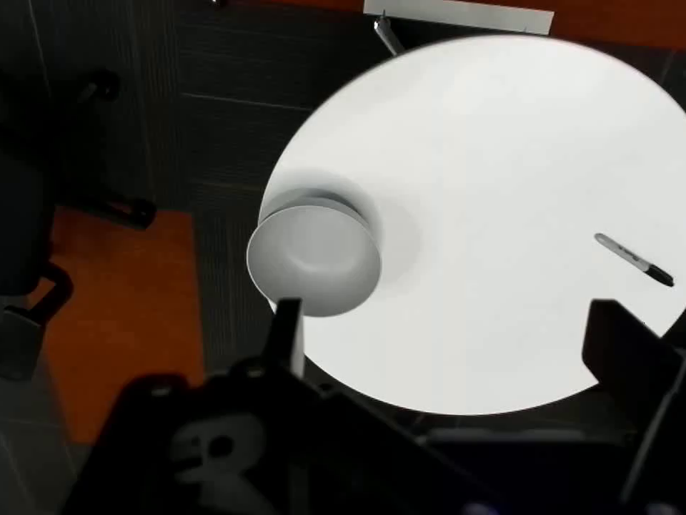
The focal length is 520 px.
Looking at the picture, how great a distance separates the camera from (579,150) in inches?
24.49

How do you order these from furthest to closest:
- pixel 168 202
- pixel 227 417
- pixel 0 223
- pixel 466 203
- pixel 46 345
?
pixel 46 345 > pixel 168 202 > pixel 0 223 > pixel 466 203 > pixel 227 417

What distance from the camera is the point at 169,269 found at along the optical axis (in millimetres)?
1611

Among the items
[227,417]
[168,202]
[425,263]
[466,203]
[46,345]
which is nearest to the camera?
[227,417]

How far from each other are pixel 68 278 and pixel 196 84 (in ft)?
1.83

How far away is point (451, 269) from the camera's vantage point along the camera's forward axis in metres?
0.73

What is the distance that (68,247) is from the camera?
1592mm

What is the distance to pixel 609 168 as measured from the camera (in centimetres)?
63.1

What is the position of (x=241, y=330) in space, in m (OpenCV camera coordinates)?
(-0.341, 0.245, 1.753)

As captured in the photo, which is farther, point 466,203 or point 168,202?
point 168,202

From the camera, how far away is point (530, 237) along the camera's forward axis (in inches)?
27.30

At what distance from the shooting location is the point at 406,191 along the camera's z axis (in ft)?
2.20

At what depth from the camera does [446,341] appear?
2.636ft

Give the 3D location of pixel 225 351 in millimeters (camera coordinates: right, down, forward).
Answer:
(-407, 326, 1814)

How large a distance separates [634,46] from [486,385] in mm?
882

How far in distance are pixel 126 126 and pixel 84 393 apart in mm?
1147

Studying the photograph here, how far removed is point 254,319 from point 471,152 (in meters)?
1.22

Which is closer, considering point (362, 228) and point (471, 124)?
point (471, 124)

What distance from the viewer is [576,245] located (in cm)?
69.4

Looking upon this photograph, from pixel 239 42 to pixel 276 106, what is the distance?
16.7cm

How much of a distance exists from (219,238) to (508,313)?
988 millimetres

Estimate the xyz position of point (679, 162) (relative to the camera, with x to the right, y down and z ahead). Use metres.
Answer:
(0.396, -0.113, 0.619)
